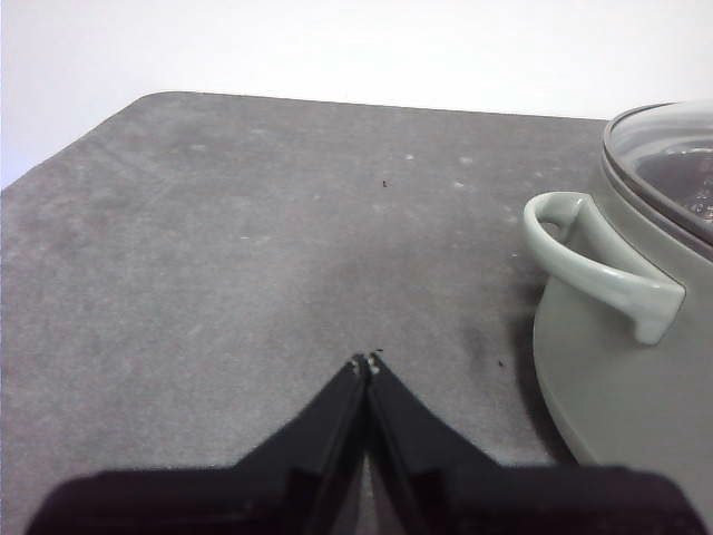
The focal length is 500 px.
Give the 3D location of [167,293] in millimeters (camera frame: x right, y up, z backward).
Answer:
(-133, -17, -342)

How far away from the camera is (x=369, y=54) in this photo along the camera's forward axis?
705mm

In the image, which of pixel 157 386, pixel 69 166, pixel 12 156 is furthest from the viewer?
pixel 12 156

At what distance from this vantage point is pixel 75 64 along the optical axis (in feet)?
2.363

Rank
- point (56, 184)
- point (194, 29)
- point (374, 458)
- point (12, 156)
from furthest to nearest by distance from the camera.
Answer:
point (12, 156) > point (194, 29) > point (56, 184) > point (374, 458)

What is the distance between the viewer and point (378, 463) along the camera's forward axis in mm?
102

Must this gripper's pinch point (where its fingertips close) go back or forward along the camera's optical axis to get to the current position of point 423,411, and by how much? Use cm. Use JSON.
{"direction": "back", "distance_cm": 3.5}

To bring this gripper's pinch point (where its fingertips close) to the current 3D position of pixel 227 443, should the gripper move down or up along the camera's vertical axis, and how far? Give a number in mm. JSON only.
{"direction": "down", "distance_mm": 59}

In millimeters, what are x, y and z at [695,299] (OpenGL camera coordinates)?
(108, -10, -167)

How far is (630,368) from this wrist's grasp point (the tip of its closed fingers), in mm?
122

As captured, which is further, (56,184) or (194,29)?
(194,29)

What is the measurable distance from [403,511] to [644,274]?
142mm

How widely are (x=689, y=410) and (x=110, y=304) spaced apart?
0.317 m

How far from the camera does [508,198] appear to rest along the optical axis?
19.41 inches

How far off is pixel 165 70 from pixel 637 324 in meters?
0.726

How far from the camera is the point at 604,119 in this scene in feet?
2.385

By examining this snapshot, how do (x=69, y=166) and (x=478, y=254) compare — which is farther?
(x=69, y=166)

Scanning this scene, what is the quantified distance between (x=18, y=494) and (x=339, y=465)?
20.8 cm

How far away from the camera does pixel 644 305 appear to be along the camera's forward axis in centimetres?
17.7

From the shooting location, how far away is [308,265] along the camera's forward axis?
0.378 meters

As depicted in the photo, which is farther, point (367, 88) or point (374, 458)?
point (367, 88)

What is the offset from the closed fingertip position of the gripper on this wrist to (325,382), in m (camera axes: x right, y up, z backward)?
(-0.022, -0.037, -0.151)

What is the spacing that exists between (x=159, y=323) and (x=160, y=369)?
41 mm

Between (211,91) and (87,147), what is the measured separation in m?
0.241

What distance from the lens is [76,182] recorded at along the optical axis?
47.6 cm

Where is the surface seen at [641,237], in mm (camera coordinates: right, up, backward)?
(101, 11, -185)

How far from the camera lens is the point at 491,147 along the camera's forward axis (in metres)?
0.608
